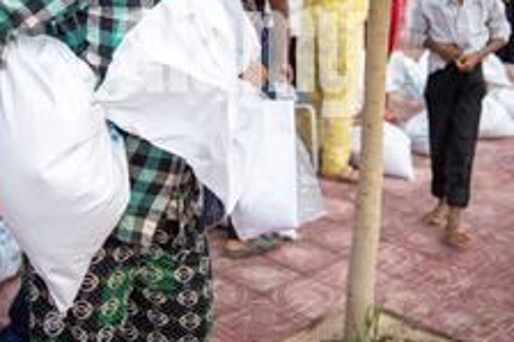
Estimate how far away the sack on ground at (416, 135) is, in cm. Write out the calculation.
Opposite edges: (424, 108), (427, 155)
True span ≈ 35.6 cm
Span in the image = √((427 − 424)² + (155 − 108)²) = 47 px
Focal length ≈ 810 px
Depth = focal length × true span ÷ span in the image = 810 × 35.6 ÷ 47 = 613.5 cm
